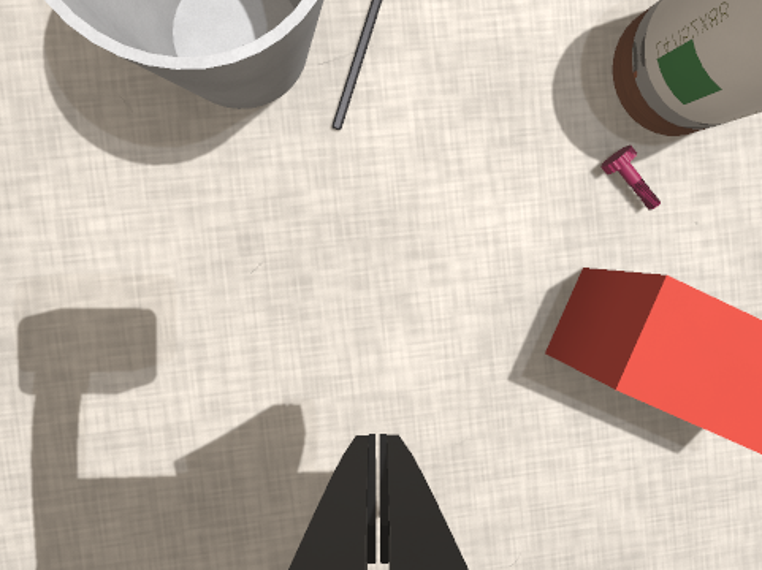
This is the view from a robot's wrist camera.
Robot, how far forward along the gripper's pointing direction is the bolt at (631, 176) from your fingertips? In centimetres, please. 11 centimetres.
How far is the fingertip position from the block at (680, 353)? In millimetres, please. 108 millimetres.
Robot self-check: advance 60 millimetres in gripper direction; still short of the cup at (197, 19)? Yes.
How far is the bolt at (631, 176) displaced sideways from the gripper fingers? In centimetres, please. Right by 11 centimetres.
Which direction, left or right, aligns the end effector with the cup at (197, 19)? Left.
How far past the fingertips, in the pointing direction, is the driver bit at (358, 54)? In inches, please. 5 inches.
